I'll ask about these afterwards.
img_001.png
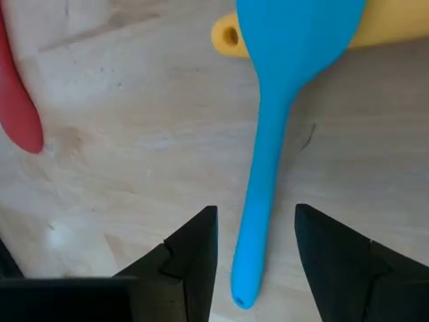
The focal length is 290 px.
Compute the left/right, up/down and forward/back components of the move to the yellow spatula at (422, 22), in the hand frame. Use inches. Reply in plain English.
Estimate: 1.4 inches to the right, 2.5 inches up and 0.8 inches back.
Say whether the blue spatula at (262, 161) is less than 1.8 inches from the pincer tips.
Yes
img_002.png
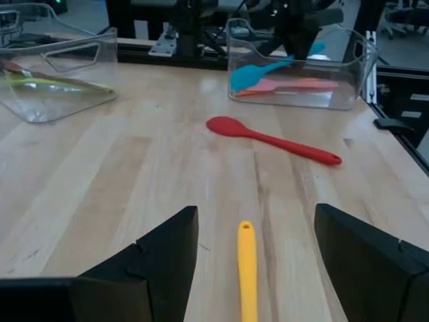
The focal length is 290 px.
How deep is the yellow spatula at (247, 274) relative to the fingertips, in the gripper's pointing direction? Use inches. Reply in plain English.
The yellow spatula at (247, 274) is 3.8 inches ahead.
